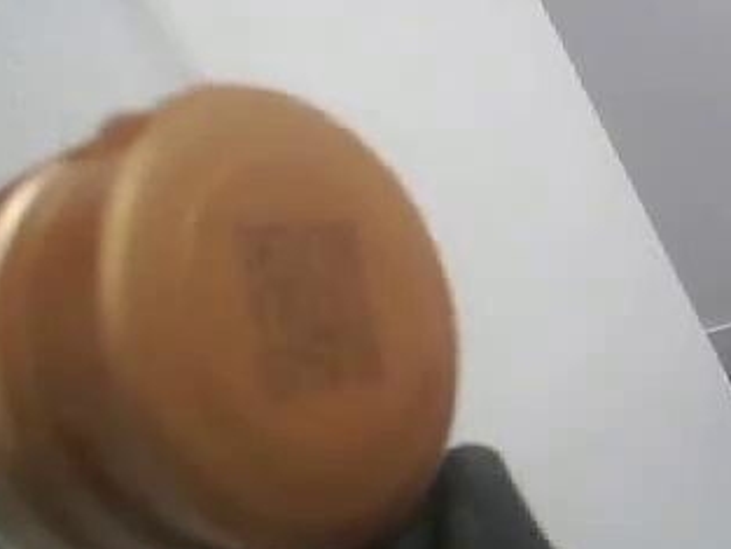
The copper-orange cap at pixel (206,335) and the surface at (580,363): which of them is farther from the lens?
The surface at (580,363) sits farther back.
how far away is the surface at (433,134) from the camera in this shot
53.9 cm or so.
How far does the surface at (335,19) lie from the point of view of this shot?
Around 50.9 cm.
